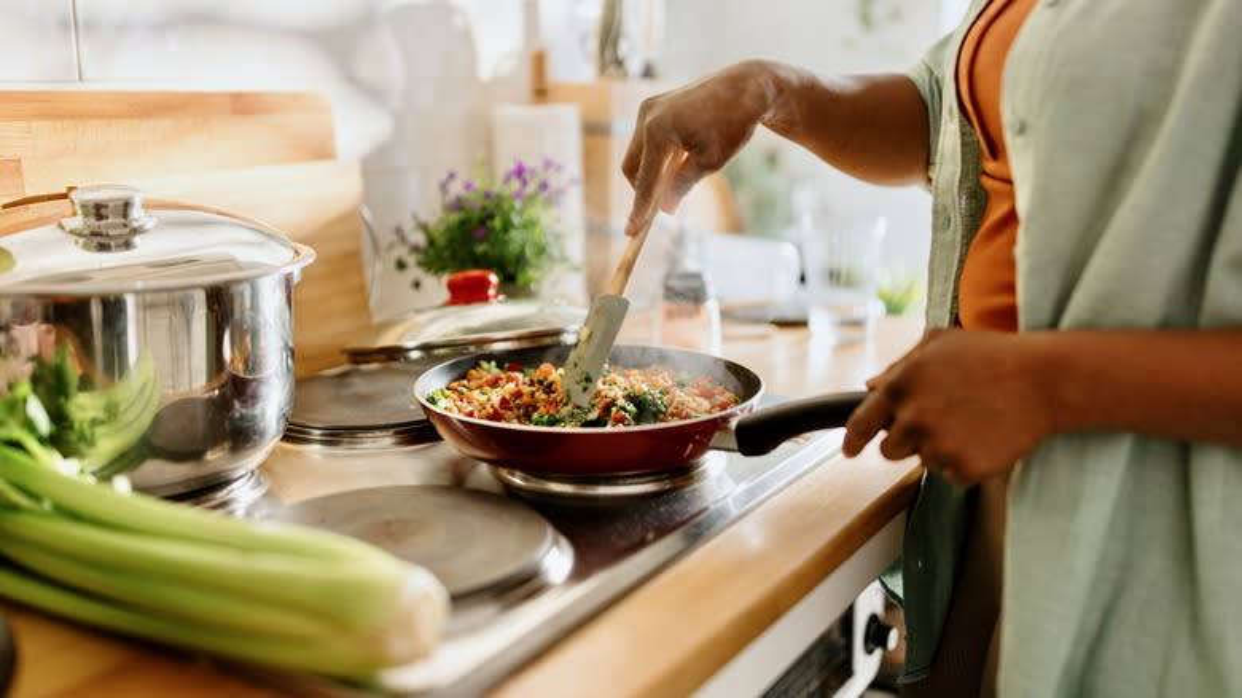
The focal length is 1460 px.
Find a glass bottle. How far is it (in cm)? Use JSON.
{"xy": [688, 298], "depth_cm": 154.5}
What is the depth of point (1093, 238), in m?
0.923
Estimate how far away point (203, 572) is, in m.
0.815
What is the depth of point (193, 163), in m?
1.386
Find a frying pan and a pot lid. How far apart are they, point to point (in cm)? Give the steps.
Frying pan: at (640, 437), depth ≈ 103.8 cm
Pot lid: at (468, 329), depth ≈ 139.6 cm
Difference in the image plane ≈ 17.9 cm
Depth difference = 139.6 - 103.8 = 35.8 cm
Straight-line distance = √(difference in the image plane² + depth difference²) = √(17.9² + 35.8²) = 40.0 cm
